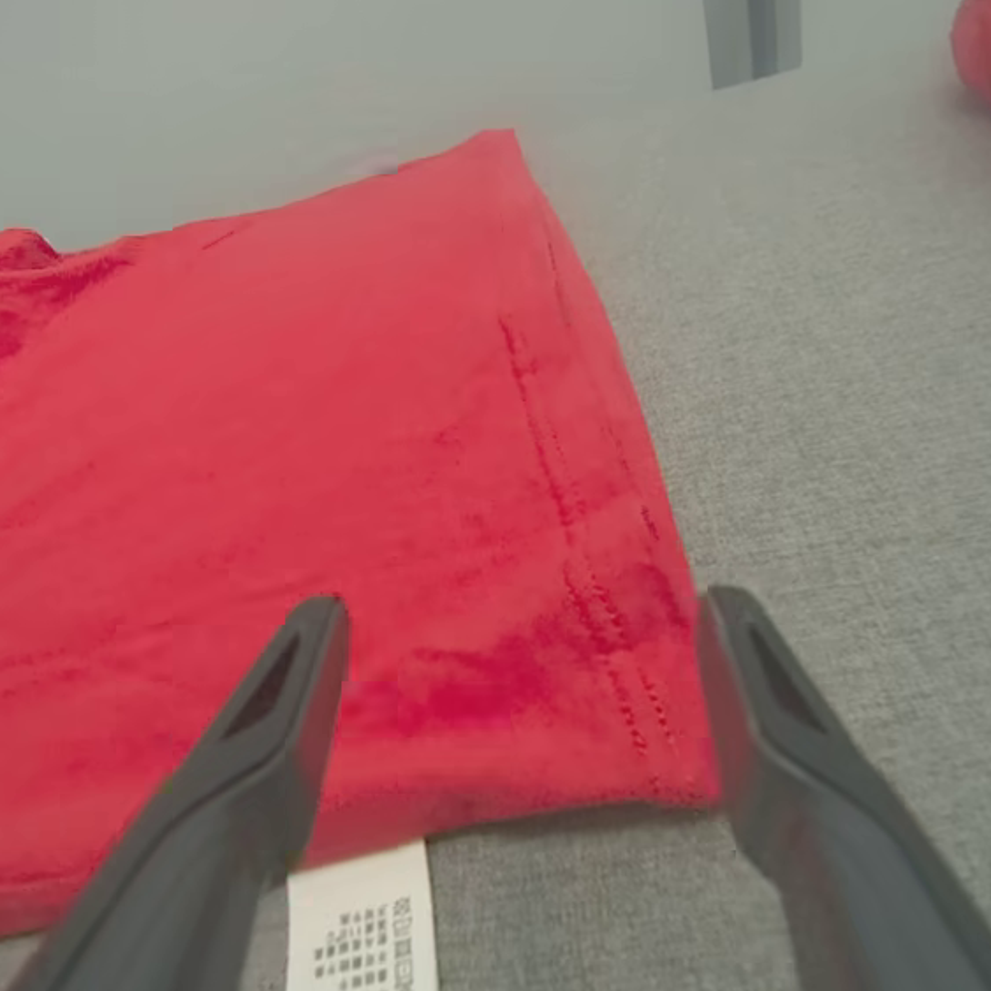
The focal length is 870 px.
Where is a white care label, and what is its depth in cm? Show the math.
Location: (365, 960)
Opposite edges: (288, 959), (433, 947)
Span in the image = √((433 − 288)² + (959 − 947)²) = 145 px
Physical span ≈ 2.4 cm
Depth = focal length × physical span ÷ span in the image = 870 × 2.4 ÷ 145 = 14.4 cm
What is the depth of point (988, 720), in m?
0.136
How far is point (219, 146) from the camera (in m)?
0.659
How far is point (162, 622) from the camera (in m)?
0.190
